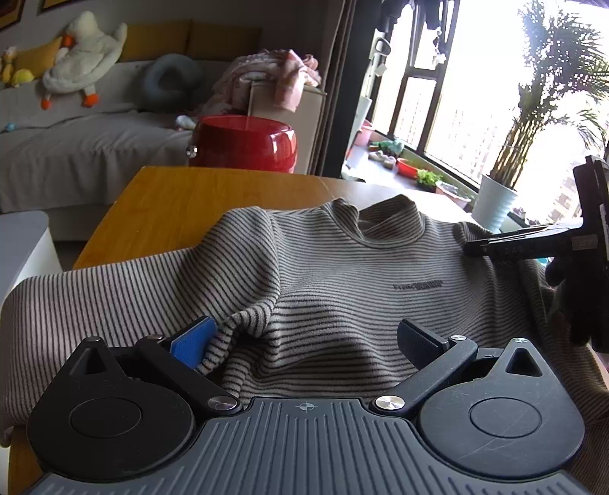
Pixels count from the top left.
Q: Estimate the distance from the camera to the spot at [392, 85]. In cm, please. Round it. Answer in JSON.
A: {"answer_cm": 323}
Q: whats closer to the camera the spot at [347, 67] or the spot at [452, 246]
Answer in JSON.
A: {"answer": "spot at [452, 246]"}
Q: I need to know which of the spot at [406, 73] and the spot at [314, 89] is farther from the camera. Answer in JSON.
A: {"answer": "spot at [406, 73]"}
